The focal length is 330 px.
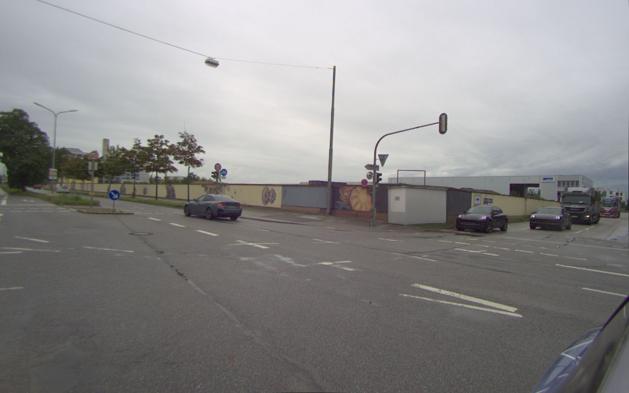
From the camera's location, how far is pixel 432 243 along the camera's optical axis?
40.8 ft

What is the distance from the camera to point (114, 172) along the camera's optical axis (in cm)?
5286

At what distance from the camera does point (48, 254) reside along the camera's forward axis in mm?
7078

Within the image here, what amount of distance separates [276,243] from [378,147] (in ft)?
39.1

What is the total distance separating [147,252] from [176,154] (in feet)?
85.8

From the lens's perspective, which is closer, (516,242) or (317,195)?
(516,242)

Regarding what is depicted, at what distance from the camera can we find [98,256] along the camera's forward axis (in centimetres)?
682

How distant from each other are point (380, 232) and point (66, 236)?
12.5 meters

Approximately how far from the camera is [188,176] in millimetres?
30541

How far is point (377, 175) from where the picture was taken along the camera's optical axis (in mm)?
19703

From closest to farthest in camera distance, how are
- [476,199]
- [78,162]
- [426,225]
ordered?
[426,225] → [476,199] → [78,162]

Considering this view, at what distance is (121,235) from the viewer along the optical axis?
9.92m

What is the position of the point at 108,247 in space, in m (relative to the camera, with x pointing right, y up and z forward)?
(-4.88, -1.28, 7.86)

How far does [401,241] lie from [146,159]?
106 feet

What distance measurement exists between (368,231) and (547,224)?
16.1 m

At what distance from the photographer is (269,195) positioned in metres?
31.4

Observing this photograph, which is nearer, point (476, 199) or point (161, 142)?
point (476, 199)

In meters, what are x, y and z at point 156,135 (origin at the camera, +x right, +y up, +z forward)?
(-17.21, 6.13, 36.29)

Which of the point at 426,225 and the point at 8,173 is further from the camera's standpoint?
the point at 8,173

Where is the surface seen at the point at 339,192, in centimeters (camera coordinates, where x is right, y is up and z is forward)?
(228, 1, 2501)

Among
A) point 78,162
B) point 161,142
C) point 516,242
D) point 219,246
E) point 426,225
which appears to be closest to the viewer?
point 219,246

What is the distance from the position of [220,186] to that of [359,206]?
66.7 ft

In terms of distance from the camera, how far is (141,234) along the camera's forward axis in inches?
403
